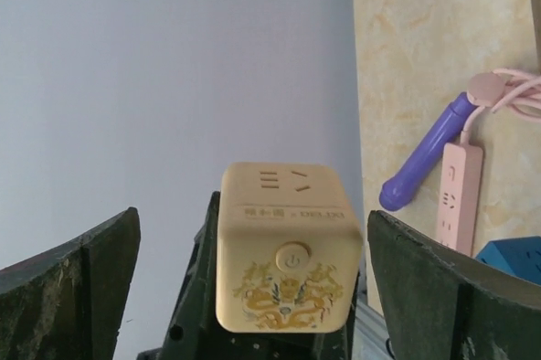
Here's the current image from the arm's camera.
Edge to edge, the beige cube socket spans 5 centimeters.
